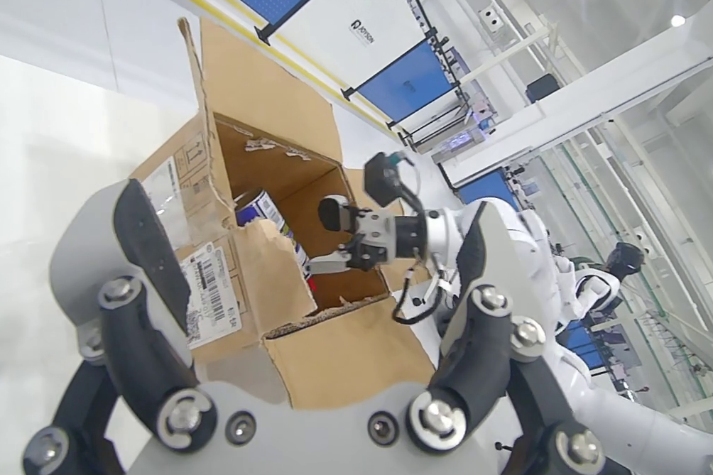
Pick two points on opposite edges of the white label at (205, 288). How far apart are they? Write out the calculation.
Real span ≈ 8.2 cm
Edge pixels: (198, 249), (216, 339)
Apparent span = √((216 − 198)² + (339 − 249)²) = 92 px
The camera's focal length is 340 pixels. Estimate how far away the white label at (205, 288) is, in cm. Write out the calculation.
Depth = focal length × real span / apparent span = 340 × 8.2 / 92 = 30.3 cm
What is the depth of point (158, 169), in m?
0.376
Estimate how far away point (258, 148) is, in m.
0.444
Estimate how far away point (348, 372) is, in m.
0.336
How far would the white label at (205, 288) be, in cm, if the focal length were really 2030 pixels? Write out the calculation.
Depth = focal length × real span / apparent span = 2030 × 8.2 / 92 = 180.9 cm
